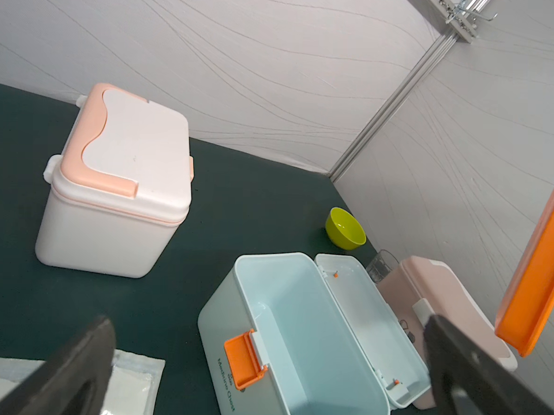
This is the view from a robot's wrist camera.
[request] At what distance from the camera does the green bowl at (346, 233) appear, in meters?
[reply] Somewhere near 0.829 m.
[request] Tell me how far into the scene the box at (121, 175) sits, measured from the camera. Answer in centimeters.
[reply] Estimated at 35.6 cm.
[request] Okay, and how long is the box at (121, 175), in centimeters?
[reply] Maybe 23.7 cm.
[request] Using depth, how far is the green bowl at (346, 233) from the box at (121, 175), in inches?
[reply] Just about 24.5 in.
